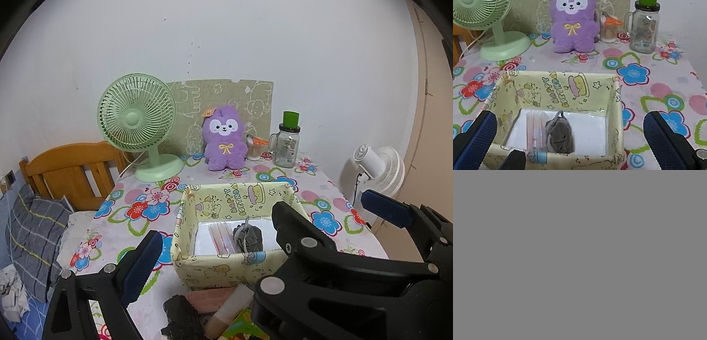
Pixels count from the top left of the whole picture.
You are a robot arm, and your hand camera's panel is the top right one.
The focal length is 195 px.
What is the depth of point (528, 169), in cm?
21.5
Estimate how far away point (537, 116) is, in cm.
33.5
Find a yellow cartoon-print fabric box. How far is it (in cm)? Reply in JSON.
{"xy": [590, 89], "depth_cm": 31.7}
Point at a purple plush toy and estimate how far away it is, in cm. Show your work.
Location: (573, 19)
Opposite edges: (551, 16), (594, 15)
Size in the image = sqrt((594 - 551)**2 + (16 - 15)**2) = 43 px
Real size ~ 12.6 cm
Depth = focal length * real size / size in the image = 195 * 12.6 / 43 = 57.1 cm
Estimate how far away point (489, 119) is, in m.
0.10
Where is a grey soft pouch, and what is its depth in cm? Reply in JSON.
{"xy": [560, 135], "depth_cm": 25.9}
